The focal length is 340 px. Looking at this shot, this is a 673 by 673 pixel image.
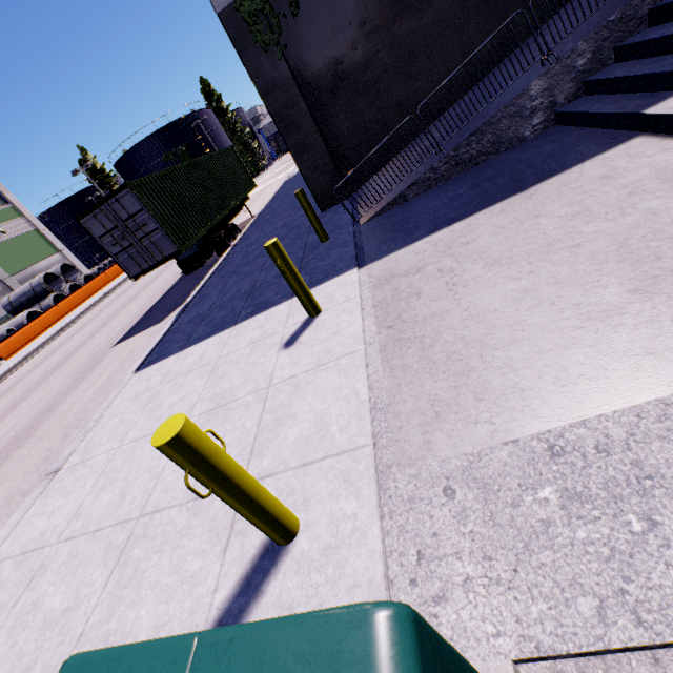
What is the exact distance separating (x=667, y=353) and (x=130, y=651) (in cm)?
304

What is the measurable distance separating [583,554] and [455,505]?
0.62 meters

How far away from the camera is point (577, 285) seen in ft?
9.52

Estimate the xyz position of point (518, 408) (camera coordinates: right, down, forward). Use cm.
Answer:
(125, 49, 230)

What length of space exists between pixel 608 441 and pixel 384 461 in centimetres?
136

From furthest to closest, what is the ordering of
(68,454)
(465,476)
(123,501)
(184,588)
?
(68,454) → (123,501) → (184,588) → (465,476)

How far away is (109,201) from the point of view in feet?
33.0

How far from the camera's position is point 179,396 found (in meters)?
4.98

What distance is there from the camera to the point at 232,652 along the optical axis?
93 cm

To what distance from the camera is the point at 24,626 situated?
9.57 feet

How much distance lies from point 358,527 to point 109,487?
3.40 metres

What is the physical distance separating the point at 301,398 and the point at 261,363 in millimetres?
1248

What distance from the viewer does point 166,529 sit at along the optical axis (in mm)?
2984

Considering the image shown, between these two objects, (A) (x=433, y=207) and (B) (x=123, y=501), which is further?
(A) (x=433, y=207)

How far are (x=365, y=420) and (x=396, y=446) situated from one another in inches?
15.3

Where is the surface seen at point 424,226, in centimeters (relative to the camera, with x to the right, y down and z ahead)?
(145, -182, 556)

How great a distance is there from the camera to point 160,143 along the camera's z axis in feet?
162

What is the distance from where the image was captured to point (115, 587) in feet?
9.05

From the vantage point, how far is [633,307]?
97.2 inches

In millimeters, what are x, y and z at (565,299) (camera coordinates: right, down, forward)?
(1939, -317, 2854)

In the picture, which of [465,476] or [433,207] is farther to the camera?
[433,207]

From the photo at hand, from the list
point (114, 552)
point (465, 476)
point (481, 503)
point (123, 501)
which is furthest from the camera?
point (123, 501)

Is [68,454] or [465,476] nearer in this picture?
[465,476]
